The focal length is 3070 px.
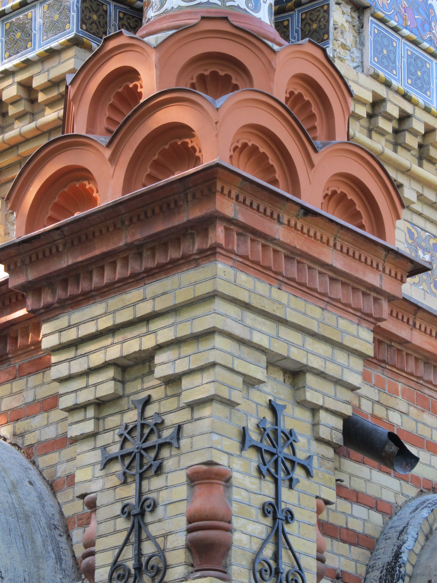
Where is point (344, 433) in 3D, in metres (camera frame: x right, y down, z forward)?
(0.68, 0.77, 16.67)

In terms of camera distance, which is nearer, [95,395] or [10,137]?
[95,395]

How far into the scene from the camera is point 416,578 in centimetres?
1662

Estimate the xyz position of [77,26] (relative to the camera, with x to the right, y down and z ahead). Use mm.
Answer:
(-857, -1617, 18757)

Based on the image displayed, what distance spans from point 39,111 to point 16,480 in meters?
3.51

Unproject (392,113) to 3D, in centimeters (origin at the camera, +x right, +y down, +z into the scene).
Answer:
(110, -113, 1955)

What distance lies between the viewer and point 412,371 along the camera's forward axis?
1836 cm

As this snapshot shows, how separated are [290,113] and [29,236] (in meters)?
1.56

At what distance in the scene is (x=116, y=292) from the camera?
16.3 metres

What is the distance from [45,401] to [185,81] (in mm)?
1955

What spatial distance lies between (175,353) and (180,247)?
579mm

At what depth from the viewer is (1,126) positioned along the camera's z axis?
19.6 metres

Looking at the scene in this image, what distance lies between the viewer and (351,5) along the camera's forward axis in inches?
770

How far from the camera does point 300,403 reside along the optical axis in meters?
16.1

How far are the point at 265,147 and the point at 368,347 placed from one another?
1.26 m

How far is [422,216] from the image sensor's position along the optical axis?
19935 millimetres

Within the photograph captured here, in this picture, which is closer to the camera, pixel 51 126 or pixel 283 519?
pixel 283 519

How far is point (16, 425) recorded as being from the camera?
57.4 feet

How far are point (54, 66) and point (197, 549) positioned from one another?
16.8 ft

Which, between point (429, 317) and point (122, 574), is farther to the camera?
point (429, 317)

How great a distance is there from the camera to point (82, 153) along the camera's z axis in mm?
16990
